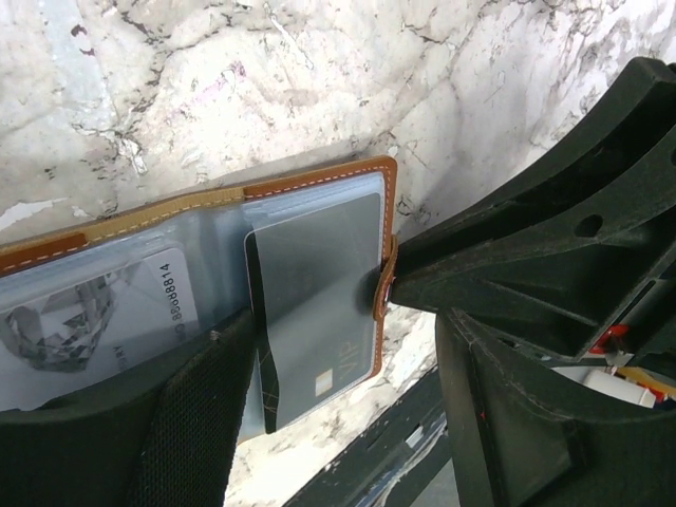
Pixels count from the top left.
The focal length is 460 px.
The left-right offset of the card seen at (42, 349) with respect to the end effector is 69mm left.
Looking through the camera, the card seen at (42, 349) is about 105mm away.
